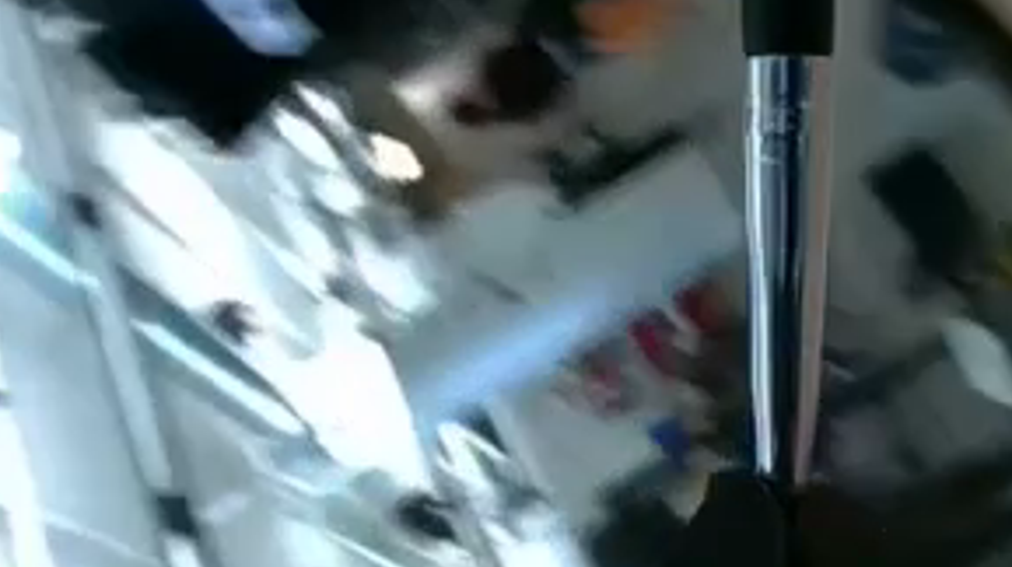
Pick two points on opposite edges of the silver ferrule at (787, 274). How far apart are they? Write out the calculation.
Physical size ≈ 3.8 cm
Edge pixels: (787, 57), (787, 481)
Apparent size = 481 − 57 = 424 px
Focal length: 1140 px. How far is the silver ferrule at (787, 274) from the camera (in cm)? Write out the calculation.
Depth = focal length × physical size / apparent size = 1140 × 3.8 / 424 = 10.2 cm
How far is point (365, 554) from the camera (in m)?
4.087
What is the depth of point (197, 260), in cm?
417.6
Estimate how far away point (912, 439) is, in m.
3.628
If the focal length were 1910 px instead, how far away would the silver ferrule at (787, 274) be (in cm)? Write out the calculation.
Depth = focal length × physical size / apparent size = 1910 × 3.8 / 424 = 17.1 cm
